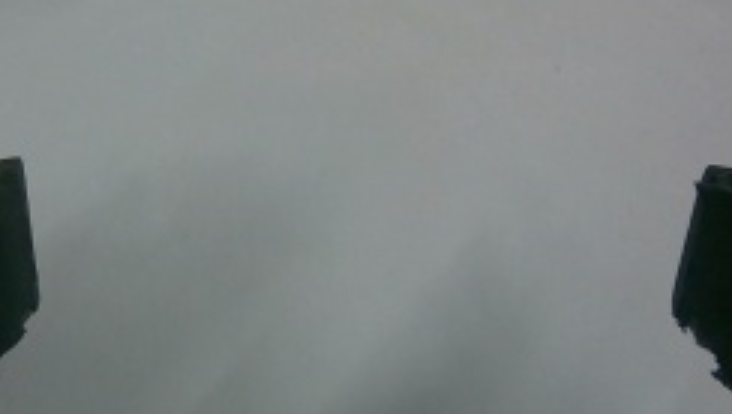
Q: Estimate the camera's range to the surface at (319, 259). Give it in centimeters. Format: JSON
A: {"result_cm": 15.6}
Q: From where this photo was taken, how far away is the surface at (196, 409)? Give it in centimeters. Format: JSON
A: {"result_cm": 13.2}
Q: Say which is nearer to the lens: the surface at (283, 307) or the surface at (532, 199). Format: JSON
A: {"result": "surface at (283, 307)"}
Q: depth of the surface at (253, 67)
Give it in centimeters. Format: JSON
A: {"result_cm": 18.3}
